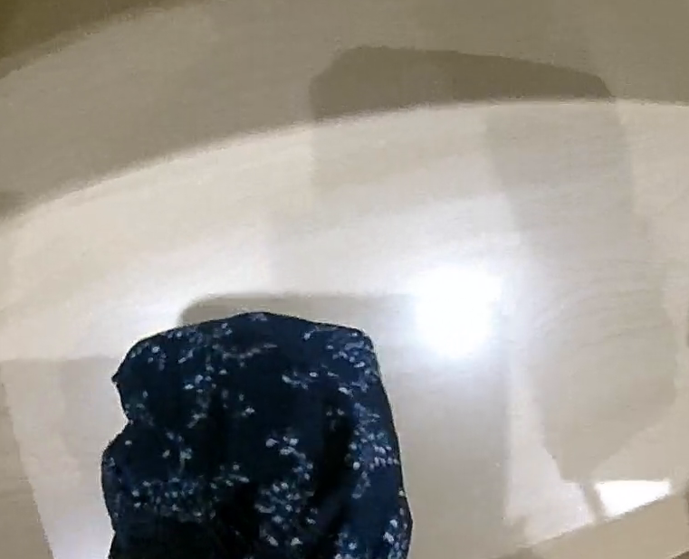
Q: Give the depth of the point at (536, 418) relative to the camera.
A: 153 millimeters
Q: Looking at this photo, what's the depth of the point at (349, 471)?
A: 95 millimeters
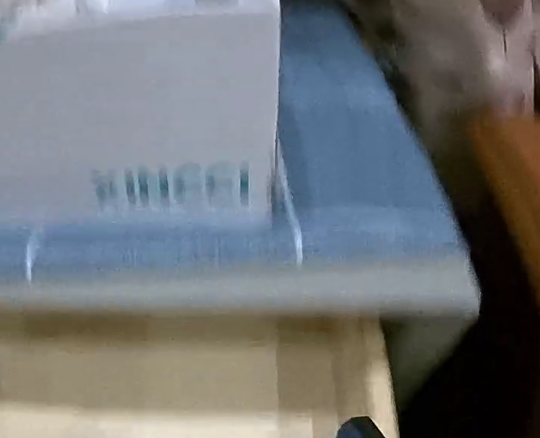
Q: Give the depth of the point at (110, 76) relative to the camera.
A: 162 millimeters
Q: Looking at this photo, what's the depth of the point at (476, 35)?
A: 334 millimeters
